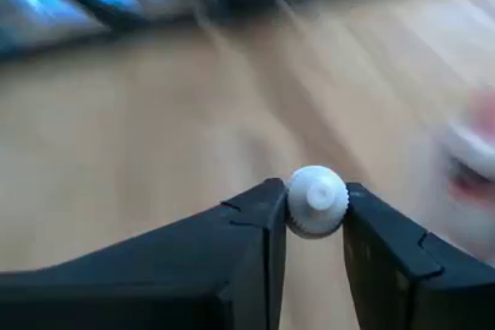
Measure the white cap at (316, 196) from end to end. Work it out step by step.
Physical size ~ 1.7 cm
Opposite edges: (316, 166), (316, 238)
Apparent size = 238 - 166 = 72 px
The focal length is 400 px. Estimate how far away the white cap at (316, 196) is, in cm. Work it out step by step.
Distance from the camera = focal length * physical size / apparent size = 400 * 1.7 / 72 = 9.4 cm
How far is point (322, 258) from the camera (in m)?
0.26
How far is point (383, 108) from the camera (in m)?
0.37
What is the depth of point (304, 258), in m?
0.27
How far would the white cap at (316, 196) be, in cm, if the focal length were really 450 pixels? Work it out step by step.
Distance from the camera = focal length * physical size / apparent size = 450 * 1.7 / 72 = 10.6 cm
